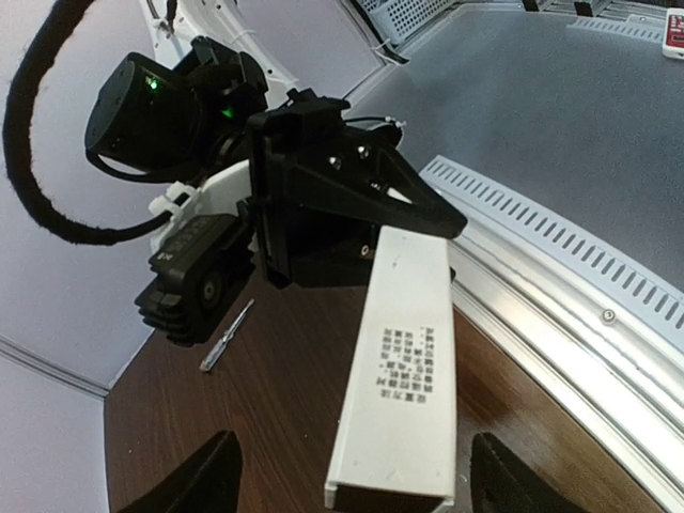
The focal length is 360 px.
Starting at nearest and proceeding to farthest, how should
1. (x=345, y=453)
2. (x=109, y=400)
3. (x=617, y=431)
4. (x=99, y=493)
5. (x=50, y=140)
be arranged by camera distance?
(x=345, y=453)
(x=617, y=431)
(x=50, y=140)
(x=99, y=493)
(x=109, y=400)

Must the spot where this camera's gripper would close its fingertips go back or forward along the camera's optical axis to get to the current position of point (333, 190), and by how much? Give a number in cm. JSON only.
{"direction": "forward", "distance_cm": 5.6}

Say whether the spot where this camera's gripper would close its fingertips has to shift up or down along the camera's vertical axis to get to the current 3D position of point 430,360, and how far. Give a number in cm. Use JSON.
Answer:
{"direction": "up", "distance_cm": 2.7}

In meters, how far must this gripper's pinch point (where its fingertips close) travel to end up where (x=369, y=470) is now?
0.025

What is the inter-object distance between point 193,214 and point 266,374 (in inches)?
12.07

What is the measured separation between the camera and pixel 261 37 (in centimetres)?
53.5

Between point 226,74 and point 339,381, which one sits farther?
point 339,381

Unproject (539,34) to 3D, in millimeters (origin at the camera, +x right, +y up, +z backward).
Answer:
(298, 369, -437)

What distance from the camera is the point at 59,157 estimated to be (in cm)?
46.7

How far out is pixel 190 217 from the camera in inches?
5.74

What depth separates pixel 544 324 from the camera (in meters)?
0.260

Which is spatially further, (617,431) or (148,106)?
(617,431)

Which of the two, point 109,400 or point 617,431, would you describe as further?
point 109,400

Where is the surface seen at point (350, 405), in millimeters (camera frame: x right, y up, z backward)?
(0, -34, -83)

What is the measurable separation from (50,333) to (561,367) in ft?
2.997

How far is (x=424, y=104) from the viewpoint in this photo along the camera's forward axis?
504mm

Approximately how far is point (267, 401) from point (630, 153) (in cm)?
47.3

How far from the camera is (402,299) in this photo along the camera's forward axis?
114mm

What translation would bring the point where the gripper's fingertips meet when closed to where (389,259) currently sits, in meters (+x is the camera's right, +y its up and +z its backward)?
(0.013, 0.056, -0.038)

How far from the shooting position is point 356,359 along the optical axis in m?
0.095

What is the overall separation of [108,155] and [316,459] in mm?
307

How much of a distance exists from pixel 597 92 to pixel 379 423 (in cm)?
45.1

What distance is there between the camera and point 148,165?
0.601 ft

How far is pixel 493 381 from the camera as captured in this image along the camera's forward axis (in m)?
0.262

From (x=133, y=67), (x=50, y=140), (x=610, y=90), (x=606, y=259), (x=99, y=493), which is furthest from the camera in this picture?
(x=99, y=493)

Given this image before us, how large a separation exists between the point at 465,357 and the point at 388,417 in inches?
8.96

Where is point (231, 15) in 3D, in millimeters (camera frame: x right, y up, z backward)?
(-138, 289, -329)
